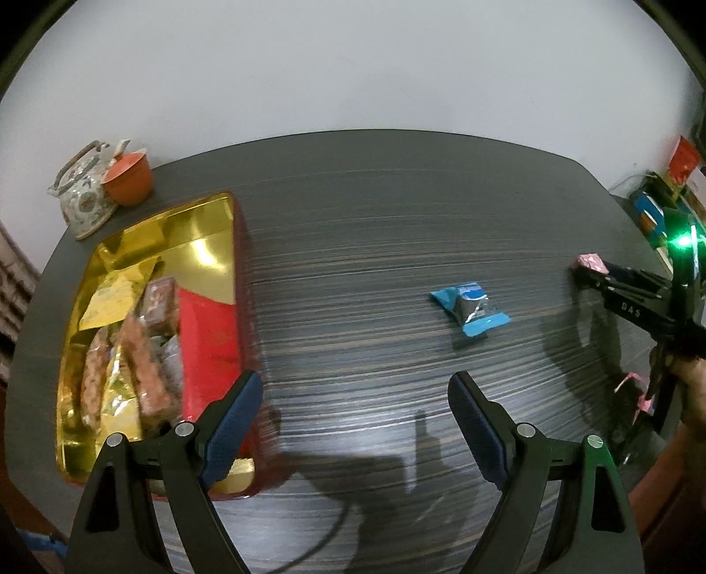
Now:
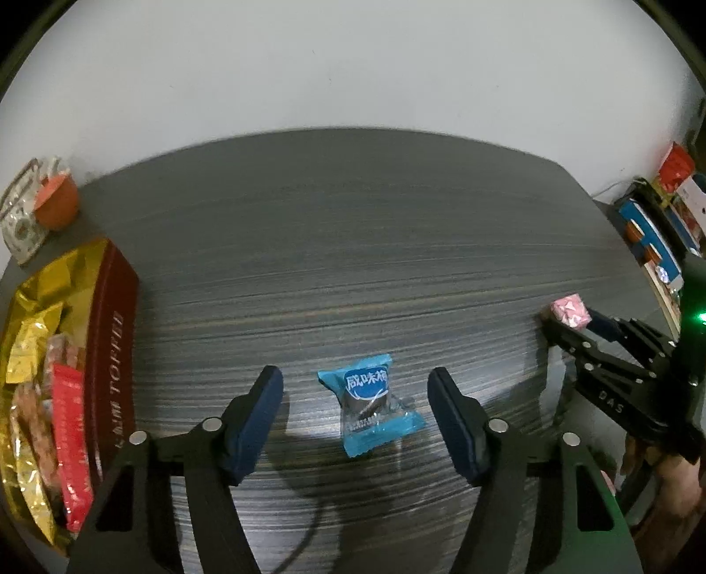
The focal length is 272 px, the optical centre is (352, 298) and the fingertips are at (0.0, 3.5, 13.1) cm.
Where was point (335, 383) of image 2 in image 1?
[446, 297]
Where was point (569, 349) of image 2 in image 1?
[596, 284]
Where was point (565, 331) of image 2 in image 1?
[591, 271]
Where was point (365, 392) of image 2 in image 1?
[473, 295]
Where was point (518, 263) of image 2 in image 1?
[549, 233]
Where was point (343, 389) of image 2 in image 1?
[455, 297]
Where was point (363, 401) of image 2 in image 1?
[474, 301]
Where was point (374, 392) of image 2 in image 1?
[479, 295]
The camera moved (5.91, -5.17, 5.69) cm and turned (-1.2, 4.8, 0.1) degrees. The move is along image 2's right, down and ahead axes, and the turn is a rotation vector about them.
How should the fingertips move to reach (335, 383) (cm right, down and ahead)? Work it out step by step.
Match in image 1: (446, 297)
Lens distortion: small
Corrected for the turn = (446, 297) rotated by (1.2, -4.8, -0.1) degrees = (421, 291)
Disparity in y = 291 - 383 = -92 px
Pixels from centre = 291 - 298 = -7 px
Depth = (focal length * move down - pixels from centre * move ahead) / disparity = (272 * (-5.17) - (-7) * 5.69) / (-92) = (-1406.24 - (-39.83)) / (-92) = -1366.41 / (-92) = 14.9 cm
Right of the camera ~ -1.0 cm
Down from the camera ~ 4.9 cm
Offset = (right, down, depth) - fingertips = (-1.0, 4.9, 14.9) - (0.0, 3.5, 13.1) = (-1.0, 1.4, 1.8) cm
Is that point where the fingertips would close? no
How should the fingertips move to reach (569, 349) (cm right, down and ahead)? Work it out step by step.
Match in image 1: (596, 284)
Lens distortion: too large to triangulate
Estimated depth ~ 14.8 cm
Right of the camera ~ 15.7 cm
Down from the camera ~ 3.7 cm
Offset = (right, down, depth) - fingertips = (15.7, 3.7, 14.8) - (0.0, 3.5, 13.1) = (15.7, 0.2, 1.7) cm
Is that point where the fingertips would close? no
